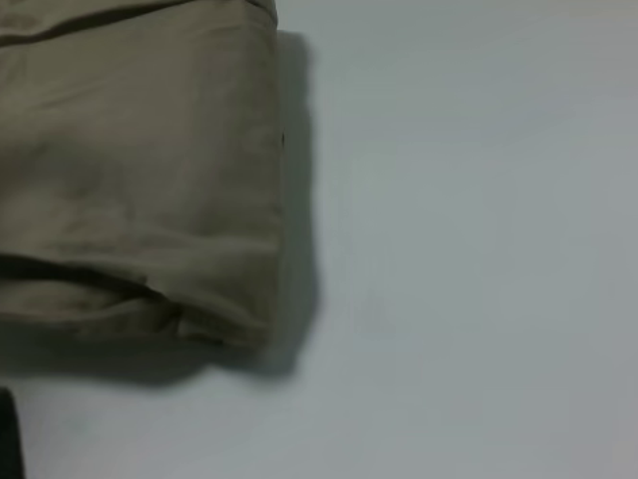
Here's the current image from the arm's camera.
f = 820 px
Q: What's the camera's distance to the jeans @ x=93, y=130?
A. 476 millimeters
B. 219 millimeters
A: A
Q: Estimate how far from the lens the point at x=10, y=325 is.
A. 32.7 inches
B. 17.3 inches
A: B
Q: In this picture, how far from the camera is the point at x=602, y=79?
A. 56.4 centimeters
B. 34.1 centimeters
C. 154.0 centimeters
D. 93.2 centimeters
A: A
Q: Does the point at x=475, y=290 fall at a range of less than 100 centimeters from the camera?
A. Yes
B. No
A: A
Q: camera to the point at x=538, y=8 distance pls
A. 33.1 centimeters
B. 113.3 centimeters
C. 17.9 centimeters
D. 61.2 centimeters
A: D
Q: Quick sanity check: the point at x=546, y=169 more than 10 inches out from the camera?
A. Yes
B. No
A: A
